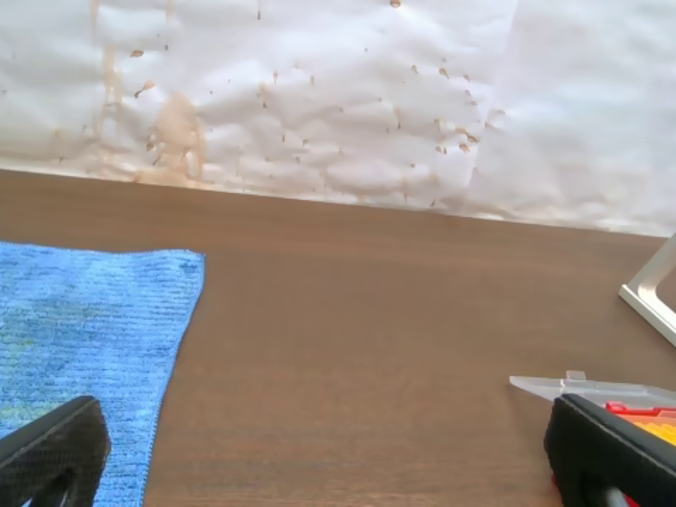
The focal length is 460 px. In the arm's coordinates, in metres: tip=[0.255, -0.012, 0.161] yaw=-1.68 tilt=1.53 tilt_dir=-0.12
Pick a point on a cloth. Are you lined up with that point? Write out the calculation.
Cloth: at (20, 326)
Spot straight below the gripper: below the image
Gap right in the image ≈ -0.212 m
Gap up in the image ≈ 0.189 m
Image right, in the arm's axes = (cos(yaw), sin(yaw)) = (cos(-1.68), sin(-1.68)) = (-0.109, -0.994)
Image up, in the arm's axes = (-sin(yaw), cos(yaw)) = (0.994, -0.109)
Move = gap right × image right + gap up × image up = -0.212 × (-0.109, -0.994) + 0.189 × (0.994, -0.109) = (0.211, 0.190) m
Target = tip + move = (0.255, -0.012) + (0.211, 0.190) = (0.466, 0.178) m
Length of the move = √(0.211² + 0.190²) = 0.284 m
Lined up (within 0.02 m)? 0.284 ≥ 0.02, so no
